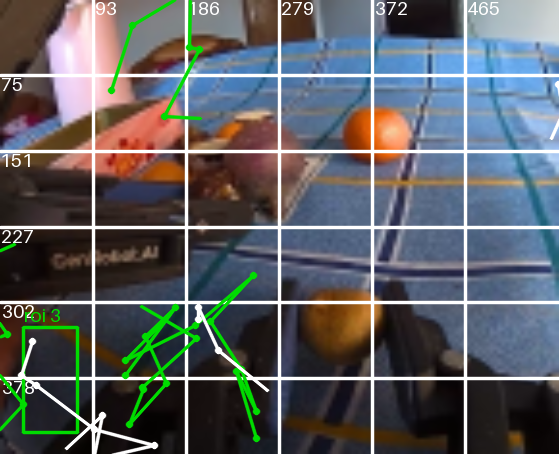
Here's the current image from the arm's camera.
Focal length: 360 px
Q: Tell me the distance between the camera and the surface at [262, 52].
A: About 519mm
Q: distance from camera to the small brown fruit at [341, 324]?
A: About 97mm
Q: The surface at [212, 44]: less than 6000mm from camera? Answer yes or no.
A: Yes
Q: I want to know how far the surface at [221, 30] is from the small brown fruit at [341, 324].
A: About 4502mm
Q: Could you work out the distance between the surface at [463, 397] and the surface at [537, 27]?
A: About 1553mm
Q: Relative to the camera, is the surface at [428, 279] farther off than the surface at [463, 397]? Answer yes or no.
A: Yes
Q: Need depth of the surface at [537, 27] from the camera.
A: About 977mm
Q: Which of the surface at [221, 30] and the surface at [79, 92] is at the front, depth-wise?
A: The surface at [79, 92]
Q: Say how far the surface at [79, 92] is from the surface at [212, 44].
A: About 3582mm
